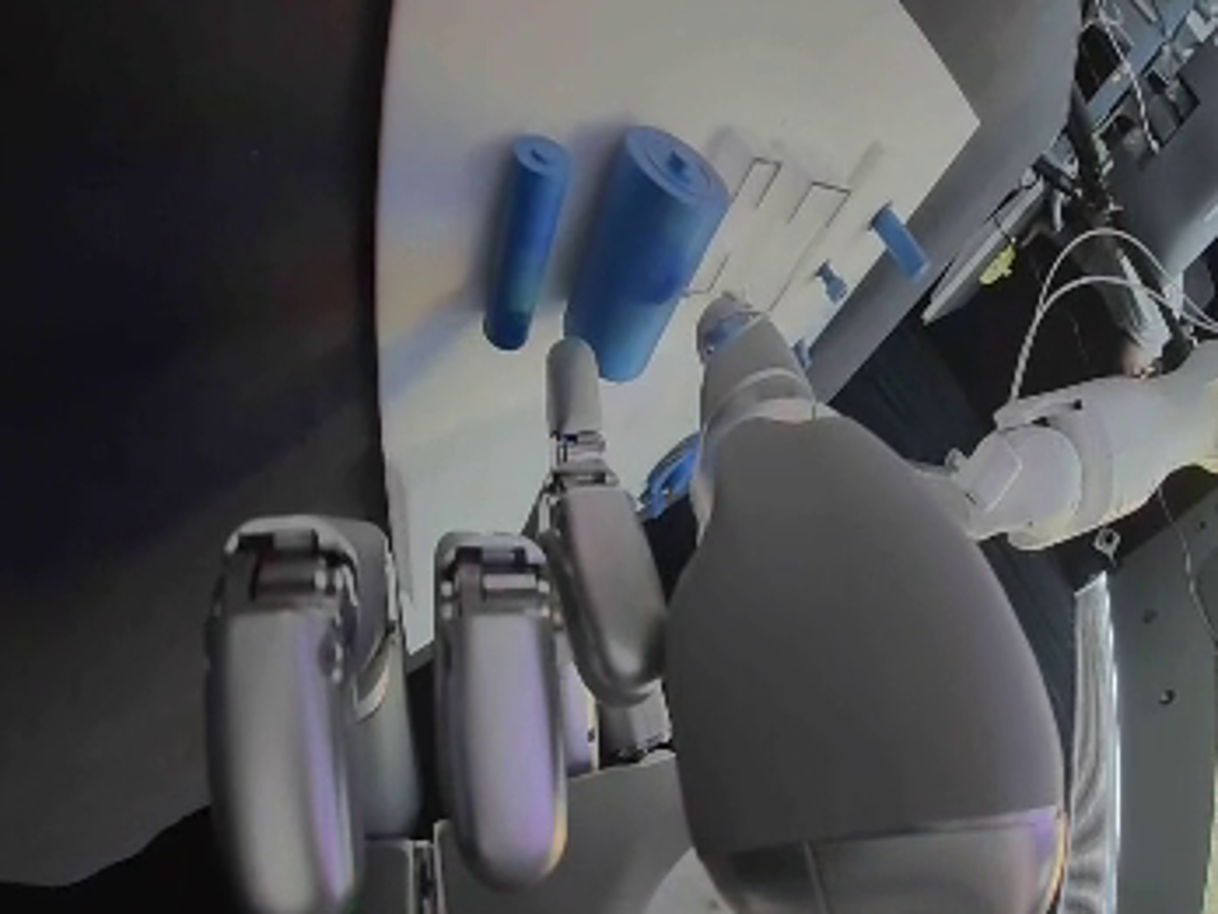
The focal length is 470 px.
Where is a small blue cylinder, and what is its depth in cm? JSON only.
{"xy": [659, 208], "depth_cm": 11.1}
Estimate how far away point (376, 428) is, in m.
0.138
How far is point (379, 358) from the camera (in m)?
0.115
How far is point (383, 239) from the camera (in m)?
0.091
